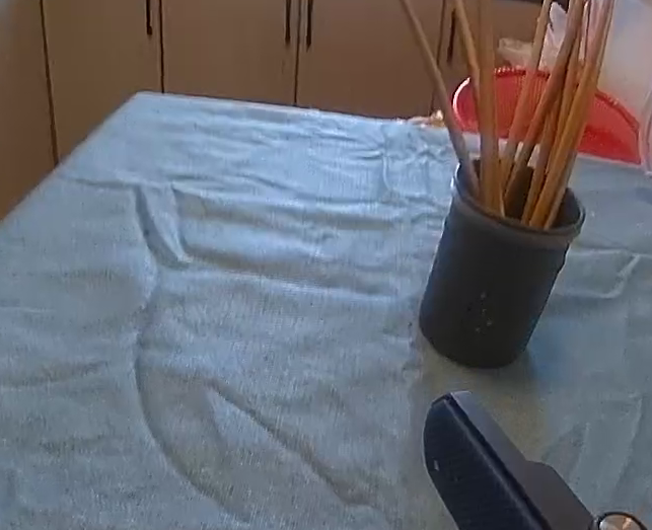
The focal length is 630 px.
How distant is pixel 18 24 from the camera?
138.1 centimetres

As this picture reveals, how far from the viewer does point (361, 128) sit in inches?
25.48

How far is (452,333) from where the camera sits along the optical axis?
0.364 m

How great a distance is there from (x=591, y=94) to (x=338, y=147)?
0.302m

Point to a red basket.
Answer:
(595, 120)

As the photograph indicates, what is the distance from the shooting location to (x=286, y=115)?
2.165ft

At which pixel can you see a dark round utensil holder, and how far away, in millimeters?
(499, 277), 334 millimeters

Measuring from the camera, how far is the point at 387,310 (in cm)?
40.2

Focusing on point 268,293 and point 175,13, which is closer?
point 268,293

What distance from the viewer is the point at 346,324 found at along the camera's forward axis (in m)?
0.385

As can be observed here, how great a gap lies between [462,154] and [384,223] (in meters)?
0.149

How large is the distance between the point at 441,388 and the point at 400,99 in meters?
1.339

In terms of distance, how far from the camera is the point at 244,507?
0.876ft

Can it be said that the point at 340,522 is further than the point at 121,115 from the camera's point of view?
No

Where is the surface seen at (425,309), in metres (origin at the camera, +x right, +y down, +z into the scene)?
(0.062, 0.028, 0.384)

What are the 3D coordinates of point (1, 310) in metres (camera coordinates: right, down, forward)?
(-0.194, 0.030, 0.341)

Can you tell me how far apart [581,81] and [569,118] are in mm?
24

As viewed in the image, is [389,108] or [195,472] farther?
[389,108]

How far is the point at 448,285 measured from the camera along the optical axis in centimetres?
35.8
